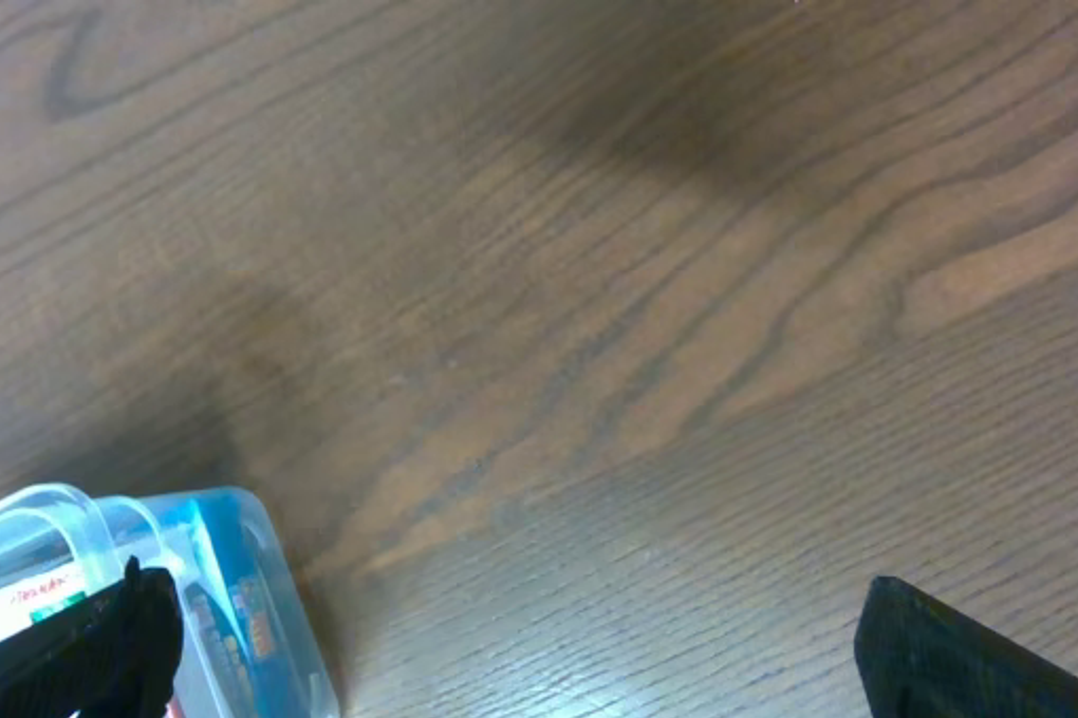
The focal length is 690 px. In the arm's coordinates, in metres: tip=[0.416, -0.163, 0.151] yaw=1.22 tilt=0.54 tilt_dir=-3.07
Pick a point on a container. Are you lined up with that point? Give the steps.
Container: at (39, 550)
Spot straight below the gripper: (623, 499)
Gap right in the picture ~ -0.180 m
Gap up in the picture ~ -0.015 m
Picture right, in the arm's axes = (cos(yaw), sin(yaw)) = (cos(1.22), sin(1.22)) = (0.344, 0.939)
Picture up, in the arm's axes = (-sin(yaw), cos(yaw)) = (-0.939, 0.344)
Move = gap right * picture right + gap up * picture up = -0.180 * (0.344, 0.939) + (-0.015) * (-0.939, 0.344) = (-0.048, -0.174) m
Target = tip + move = (0.416, -0.163) + (-0.048, -0.174) = (0.368, -0.337) m
Length of the move = sqrt((-0.048)**2 + (-0.174)**2) = 0.180 m
Lined up (within 0.02 m)? 0.180 >= 0.02, so no
